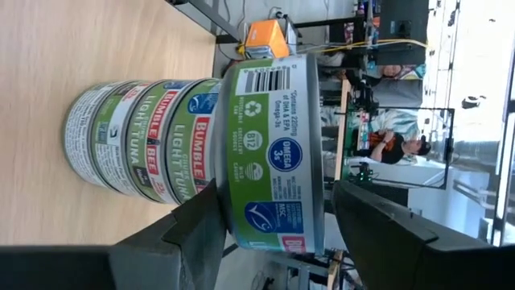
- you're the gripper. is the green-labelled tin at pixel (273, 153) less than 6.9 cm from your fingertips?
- Yes.
